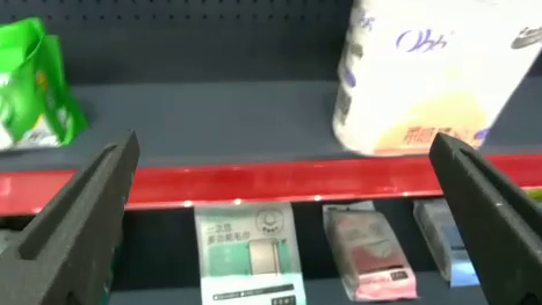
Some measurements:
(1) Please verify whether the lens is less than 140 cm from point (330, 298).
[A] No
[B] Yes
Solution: [B]
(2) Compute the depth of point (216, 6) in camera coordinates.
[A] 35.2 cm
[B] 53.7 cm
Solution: [B]
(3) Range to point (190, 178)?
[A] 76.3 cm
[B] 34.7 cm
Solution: [B]
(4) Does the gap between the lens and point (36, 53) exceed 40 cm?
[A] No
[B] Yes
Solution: [A]
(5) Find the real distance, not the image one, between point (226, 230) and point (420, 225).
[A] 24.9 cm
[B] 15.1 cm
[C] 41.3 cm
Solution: [C]
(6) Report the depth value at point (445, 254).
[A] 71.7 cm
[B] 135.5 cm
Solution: [A]
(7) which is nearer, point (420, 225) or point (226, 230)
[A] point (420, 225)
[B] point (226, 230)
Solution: [B]
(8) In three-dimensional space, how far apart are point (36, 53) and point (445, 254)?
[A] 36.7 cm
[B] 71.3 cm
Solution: [B]
